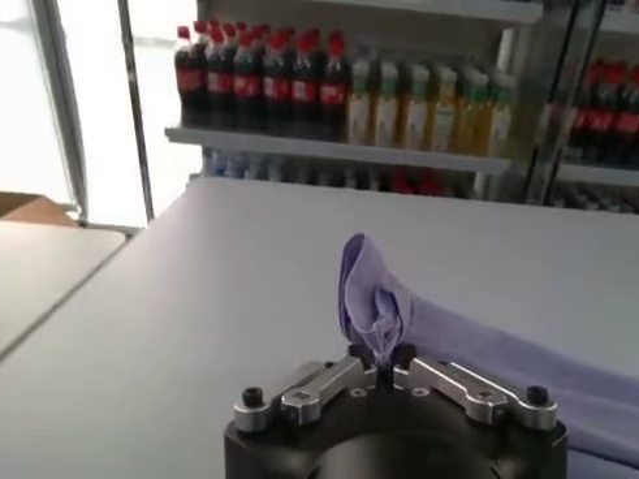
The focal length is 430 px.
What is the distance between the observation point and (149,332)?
0.330 m

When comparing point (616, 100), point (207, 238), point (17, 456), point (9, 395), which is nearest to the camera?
point (17, 456)

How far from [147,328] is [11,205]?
1.964 meters

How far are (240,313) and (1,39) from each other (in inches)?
74.33

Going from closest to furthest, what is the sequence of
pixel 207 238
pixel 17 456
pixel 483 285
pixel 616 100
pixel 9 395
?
1. pixel 17 456
2. pixel 9 395
3. pixel 483 285
4. pixel 207 238
5. pixel 616 100

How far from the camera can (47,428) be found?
9.99 inches

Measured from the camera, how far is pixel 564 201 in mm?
1255

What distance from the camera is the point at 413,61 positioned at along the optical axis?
1149 millimetres

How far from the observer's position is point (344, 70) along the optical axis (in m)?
1.054

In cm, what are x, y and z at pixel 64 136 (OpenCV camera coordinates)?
(-99.9, -40.6, 177.2)

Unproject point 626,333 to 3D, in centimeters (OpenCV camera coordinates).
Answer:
(26.6, 8.2, 34.8)

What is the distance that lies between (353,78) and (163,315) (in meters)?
0.864

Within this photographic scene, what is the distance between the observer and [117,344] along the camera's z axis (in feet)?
1.039

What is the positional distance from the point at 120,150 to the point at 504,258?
5.642ft

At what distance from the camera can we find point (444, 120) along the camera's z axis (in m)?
1.065

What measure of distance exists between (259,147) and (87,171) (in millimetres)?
1087

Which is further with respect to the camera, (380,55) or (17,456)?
(380,55)

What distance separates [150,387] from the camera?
282mm

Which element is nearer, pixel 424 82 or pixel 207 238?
pixel 207 238

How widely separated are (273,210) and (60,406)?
1.043ft

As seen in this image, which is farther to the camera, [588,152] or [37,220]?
[37,220]

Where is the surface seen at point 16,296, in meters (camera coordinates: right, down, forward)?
(-0.240, 0.045, 0.359)

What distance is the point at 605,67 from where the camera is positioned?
1108 mm
